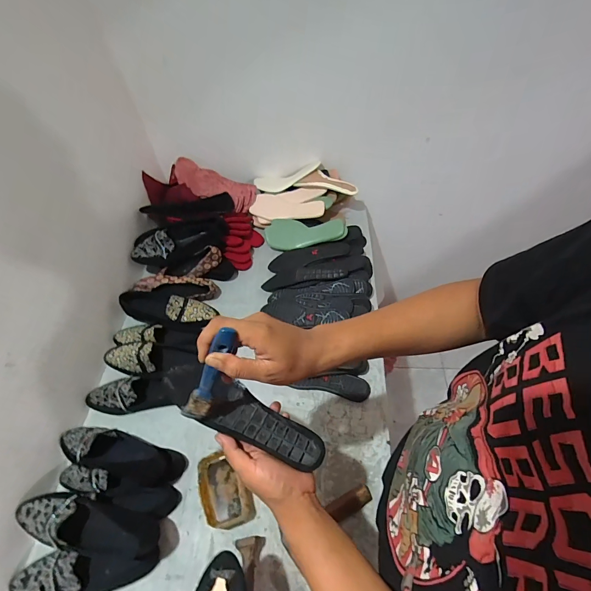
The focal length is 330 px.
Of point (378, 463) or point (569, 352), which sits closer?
point (569, 352)

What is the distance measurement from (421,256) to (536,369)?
4.140 feet

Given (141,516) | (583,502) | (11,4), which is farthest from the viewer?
(11,4)

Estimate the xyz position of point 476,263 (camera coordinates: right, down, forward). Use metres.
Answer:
(0.789, -0.138, 1.408)

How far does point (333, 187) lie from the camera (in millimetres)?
1065

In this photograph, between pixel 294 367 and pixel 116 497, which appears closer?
pixel 294 367

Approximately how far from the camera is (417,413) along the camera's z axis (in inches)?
53.87

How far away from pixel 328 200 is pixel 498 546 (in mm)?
1004

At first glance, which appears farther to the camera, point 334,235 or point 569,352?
point 334,235

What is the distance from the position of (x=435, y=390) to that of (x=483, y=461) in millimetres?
1261

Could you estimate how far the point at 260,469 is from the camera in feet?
1.260

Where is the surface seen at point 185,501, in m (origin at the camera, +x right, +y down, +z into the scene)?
(-0.218, 0.410, 0.656)

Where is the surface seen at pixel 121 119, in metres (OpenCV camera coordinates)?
(-0.509, -0.517, 1.038)

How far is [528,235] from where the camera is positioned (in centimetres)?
128.8

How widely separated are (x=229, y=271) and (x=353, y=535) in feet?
2.382

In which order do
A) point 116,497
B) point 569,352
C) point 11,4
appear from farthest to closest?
point 11,4 > point 116,497 > point 569,352

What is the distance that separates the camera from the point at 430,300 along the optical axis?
42.0 centimetres

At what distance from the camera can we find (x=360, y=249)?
3.325 ft

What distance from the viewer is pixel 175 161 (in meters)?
1.160

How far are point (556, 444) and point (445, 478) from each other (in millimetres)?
139

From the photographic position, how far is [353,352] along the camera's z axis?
0.387 metres

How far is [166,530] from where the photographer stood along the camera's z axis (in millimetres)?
626

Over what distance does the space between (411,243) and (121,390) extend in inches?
45.71
